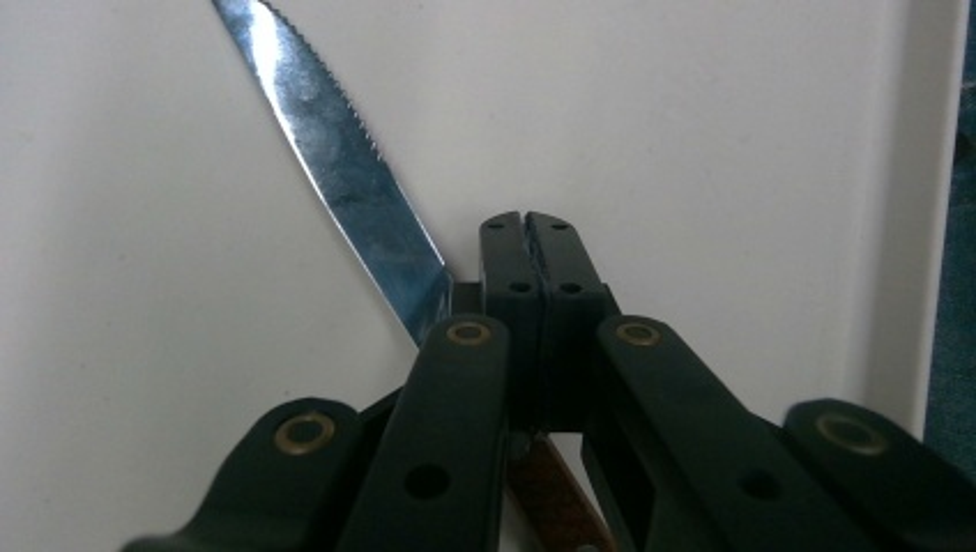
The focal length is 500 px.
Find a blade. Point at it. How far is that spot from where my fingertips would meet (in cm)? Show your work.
Where the fingertips would meet: pixel (532, 285), depth: about 11.2 cm
Blade: pixel (353, 182), depth: about 10.7 cm
Ahead = object depth - fingertip depth = 10.7 - 11.2 = -0.5 cm
Right of the fingertips: about -3.9 cm
Down from the fingertips: about -2.2 cm
Straight-line distance = sqrt(ahead^2 + right^2 + down^2) = sqrt((-0.5)^2 + (-3.9)^2 + (-2.2)^2) = 4.5 cm
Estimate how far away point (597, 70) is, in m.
0.115
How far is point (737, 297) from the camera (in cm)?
11.7
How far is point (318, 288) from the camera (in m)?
0.105
